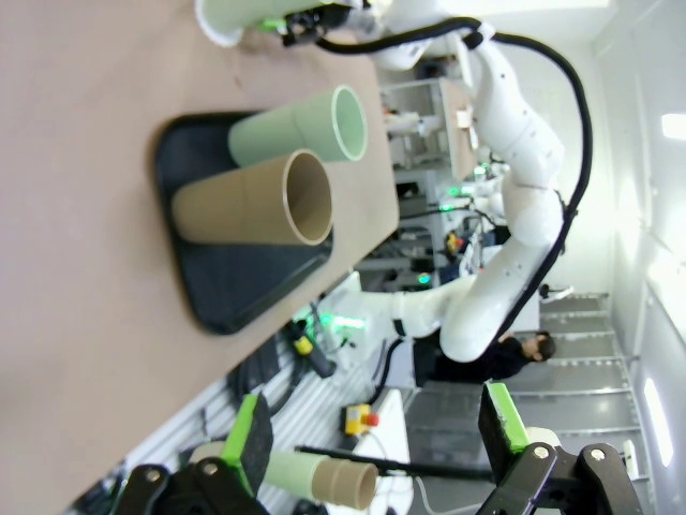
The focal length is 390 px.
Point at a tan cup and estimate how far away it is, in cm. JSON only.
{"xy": [274, 201], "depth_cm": 31.4}
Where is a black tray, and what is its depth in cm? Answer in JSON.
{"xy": [234, 283], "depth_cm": 48.0}
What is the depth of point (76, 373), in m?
0.283
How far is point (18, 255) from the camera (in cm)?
23.9
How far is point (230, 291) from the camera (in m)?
0.475
